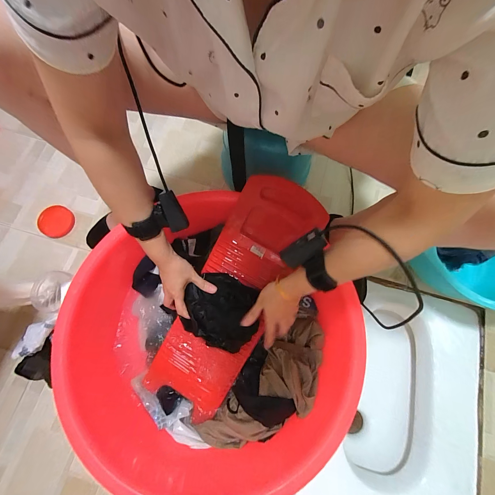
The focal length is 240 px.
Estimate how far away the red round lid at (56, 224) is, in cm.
71.0
